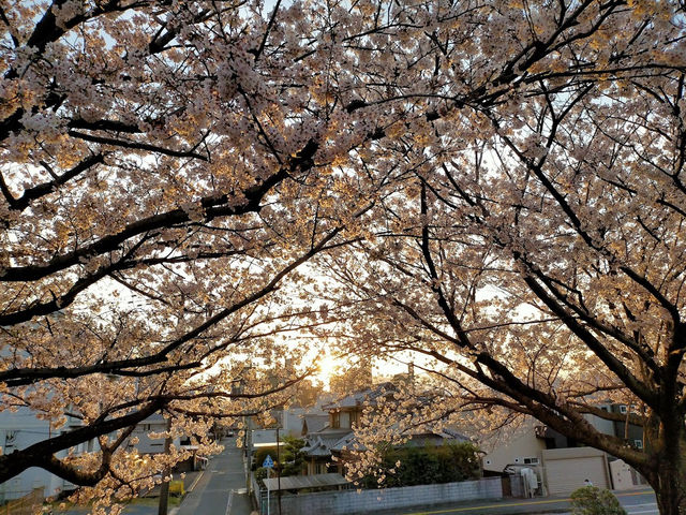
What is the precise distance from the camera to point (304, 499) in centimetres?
1695

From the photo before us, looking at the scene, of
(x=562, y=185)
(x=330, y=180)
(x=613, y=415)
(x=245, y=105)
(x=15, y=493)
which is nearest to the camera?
(x=245, y=105)

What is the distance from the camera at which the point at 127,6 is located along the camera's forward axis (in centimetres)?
332

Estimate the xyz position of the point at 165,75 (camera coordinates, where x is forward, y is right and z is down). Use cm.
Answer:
(275, -115, -118)

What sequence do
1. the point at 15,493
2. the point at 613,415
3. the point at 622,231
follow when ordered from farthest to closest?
the point at 15,493 > the point at 613,415 > the point at 622,231

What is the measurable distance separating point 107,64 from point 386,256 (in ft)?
13.8

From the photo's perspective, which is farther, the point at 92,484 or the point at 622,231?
the point at 622,231

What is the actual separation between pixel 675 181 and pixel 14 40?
627 cm

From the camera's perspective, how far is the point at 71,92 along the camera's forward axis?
2.37m

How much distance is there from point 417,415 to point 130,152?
675 cm

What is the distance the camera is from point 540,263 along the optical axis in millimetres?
5590

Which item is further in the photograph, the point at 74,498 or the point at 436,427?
the point at 436,427

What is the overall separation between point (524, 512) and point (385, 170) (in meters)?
18.4

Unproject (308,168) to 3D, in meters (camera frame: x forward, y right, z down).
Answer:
(2.98, -0.24, -0.62)

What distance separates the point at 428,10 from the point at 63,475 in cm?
581

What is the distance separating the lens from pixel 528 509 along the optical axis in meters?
18.1

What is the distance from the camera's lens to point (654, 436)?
6.62m

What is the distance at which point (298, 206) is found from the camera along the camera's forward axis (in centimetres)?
498

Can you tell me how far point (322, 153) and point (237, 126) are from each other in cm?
61

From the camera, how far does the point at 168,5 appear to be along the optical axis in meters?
3.16

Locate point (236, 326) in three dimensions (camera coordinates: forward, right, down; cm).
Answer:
(637, -160, 104)

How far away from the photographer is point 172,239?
16.3ft
